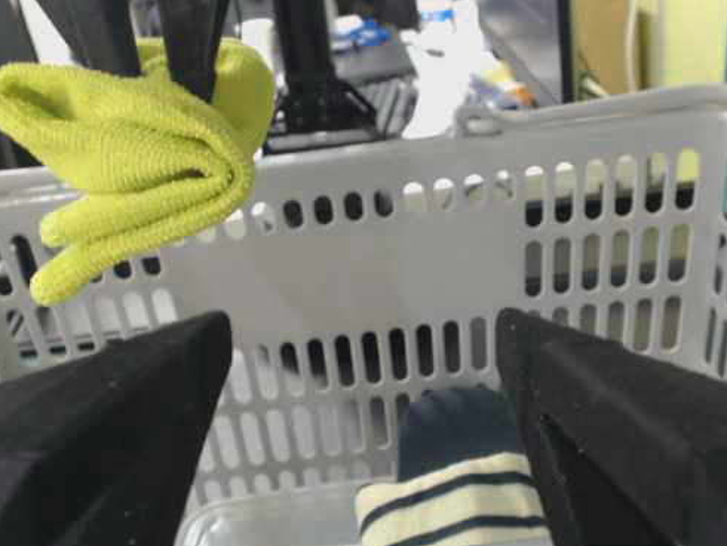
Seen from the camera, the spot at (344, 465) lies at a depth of 47.1 cm.
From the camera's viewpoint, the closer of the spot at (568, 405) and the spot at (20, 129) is the spot at (568, 405).
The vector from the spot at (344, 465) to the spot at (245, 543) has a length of 6.2 cm.
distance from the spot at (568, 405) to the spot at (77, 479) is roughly 6.0 cm
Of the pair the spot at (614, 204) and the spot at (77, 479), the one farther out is the spot at (614, 204).
